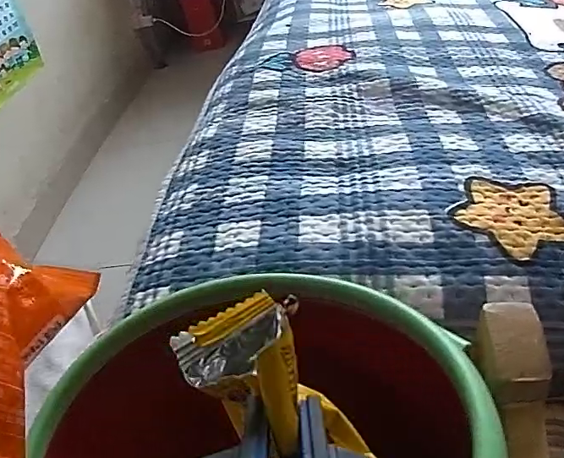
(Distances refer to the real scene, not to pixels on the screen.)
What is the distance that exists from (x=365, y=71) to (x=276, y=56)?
0.447 feet

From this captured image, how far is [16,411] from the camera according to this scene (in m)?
0.136

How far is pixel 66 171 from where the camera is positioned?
4.970 feet

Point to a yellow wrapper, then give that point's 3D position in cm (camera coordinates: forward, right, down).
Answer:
[243, 351], at (12.3, -0.9, 2.9)

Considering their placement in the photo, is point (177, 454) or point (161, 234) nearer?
point (177, 454)

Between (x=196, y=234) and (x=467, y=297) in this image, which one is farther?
(x=196, y=234)

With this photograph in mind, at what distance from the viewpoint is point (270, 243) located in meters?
0.365

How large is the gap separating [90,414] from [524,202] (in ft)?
1.103

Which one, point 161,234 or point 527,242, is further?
point 161,234

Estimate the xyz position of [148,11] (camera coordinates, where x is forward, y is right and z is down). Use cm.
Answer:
(210.5, -58.1, -96.8)

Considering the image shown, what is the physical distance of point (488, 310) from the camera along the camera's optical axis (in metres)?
0.230

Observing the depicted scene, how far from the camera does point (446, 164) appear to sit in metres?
0.415

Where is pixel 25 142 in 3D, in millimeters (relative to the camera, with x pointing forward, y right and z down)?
(1341, -723, -260)

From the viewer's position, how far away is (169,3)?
217.5cm

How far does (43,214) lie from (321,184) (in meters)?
1.193

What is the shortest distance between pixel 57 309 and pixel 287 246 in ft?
0.708

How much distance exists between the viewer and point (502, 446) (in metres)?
0.167

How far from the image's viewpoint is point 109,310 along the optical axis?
109.5 cm
